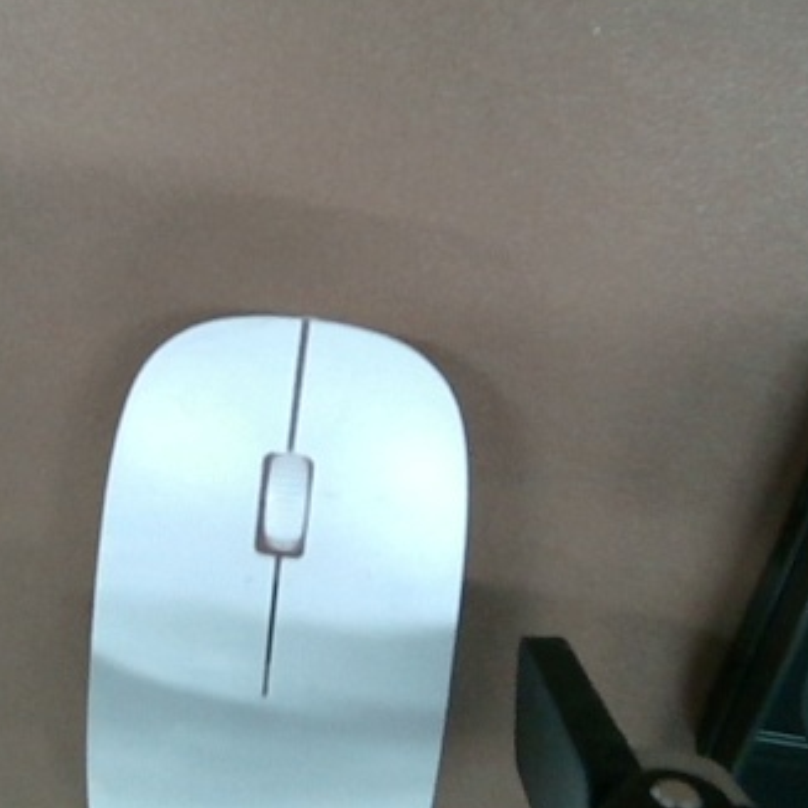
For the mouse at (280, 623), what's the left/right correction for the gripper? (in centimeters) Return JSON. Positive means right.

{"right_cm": 0.8}

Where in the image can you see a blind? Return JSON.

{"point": null}

